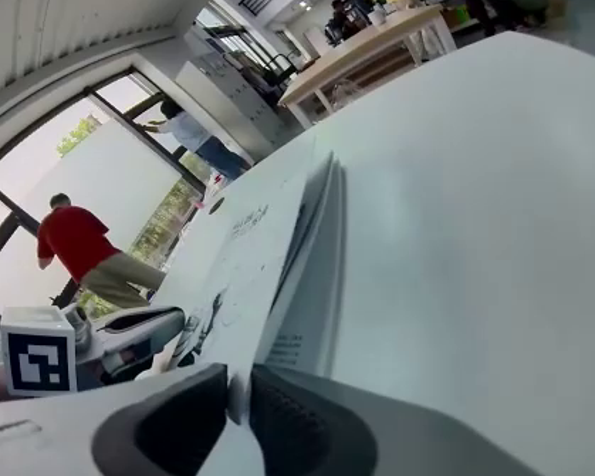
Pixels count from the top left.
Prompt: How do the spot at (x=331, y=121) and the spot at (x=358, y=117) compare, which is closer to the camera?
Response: The spot at (x=358, y=117).

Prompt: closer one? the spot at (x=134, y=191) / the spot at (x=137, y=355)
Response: The spot at (x=137, y=355).

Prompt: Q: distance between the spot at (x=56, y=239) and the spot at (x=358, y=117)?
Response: 187.3cm.

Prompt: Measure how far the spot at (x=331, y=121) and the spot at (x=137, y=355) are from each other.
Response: 46.9cm.

